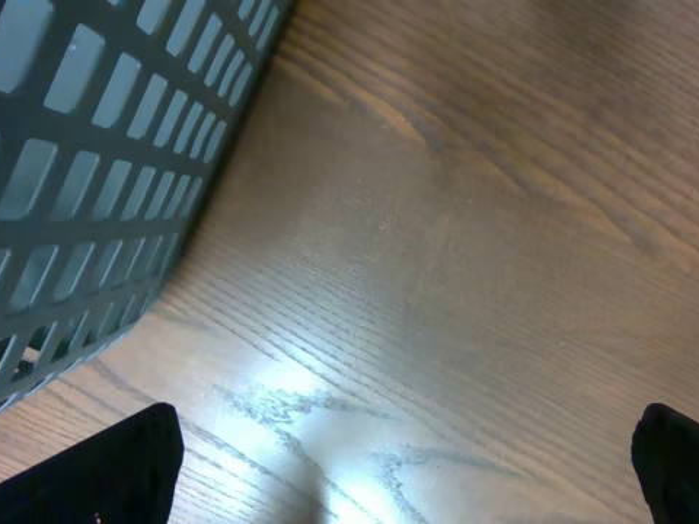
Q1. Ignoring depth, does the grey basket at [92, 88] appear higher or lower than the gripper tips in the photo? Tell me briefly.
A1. In the photo, the grey basket at [92, 88] appears higher than the gripper tips.

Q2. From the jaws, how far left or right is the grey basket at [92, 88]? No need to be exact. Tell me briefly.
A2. 10 cm left.

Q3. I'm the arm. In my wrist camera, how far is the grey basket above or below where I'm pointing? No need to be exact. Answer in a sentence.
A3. The grey basket is 6 cm up.

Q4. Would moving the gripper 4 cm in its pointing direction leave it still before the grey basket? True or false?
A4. True

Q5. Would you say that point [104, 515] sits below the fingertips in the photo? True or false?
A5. True.

